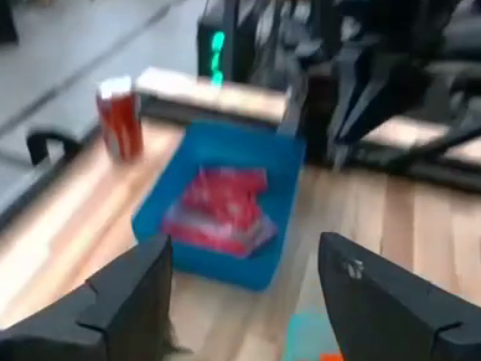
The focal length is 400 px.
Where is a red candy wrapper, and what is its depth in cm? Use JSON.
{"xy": [217, 221], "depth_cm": 56.5}
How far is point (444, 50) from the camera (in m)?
0.31
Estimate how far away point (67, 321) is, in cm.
6.1
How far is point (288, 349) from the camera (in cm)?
44.0
